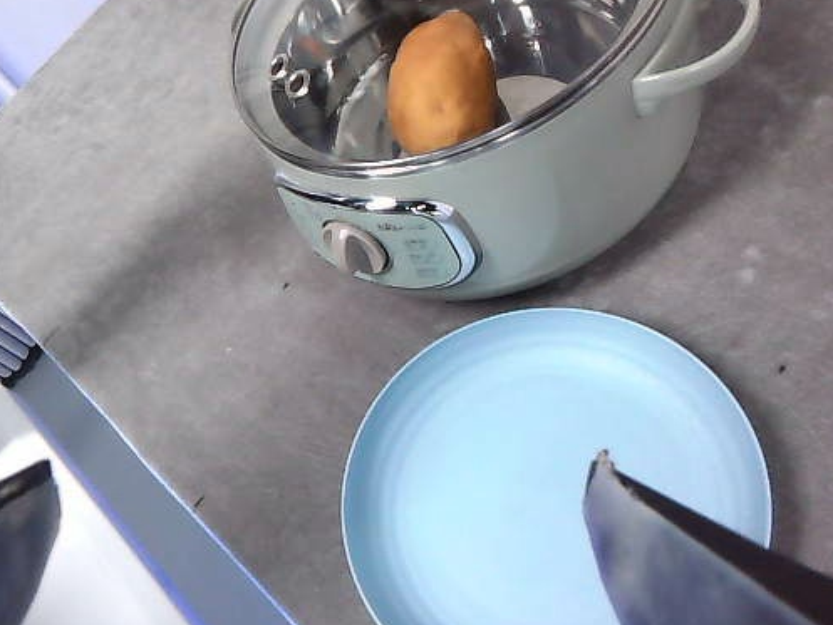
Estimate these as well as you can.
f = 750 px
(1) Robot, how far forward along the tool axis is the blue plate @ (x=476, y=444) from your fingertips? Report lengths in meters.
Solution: 0.245 m from the fingertips.
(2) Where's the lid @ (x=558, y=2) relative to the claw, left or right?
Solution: Pretty sure it's right.
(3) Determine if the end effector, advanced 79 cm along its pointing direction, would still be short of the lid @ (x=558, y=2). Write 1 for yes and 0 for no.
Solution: 0
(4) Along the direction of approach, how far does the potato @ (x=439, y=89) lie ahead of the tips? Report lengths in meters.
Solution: Estimated 0.315 m.
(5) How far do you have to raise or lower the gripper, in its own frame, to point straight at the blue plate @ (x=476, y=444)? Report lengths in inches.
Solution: It's 5.2 in down in the gripper's frame.
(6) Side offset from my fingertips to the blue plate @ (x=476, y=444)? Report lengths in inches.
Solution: 3.3 in right.
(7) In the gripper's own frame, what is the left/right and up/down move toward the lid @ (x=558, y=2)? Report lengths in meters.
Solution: The alignment correction needed for the lid @ (x=558, y=2) in gripper coordinates is 0.142 m right and 0.094 m up.
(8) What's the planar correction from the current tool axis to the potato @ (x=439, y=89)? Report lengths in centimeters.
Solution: It's 6.3 cm right and 4.8 cm up in the gripper's frame.
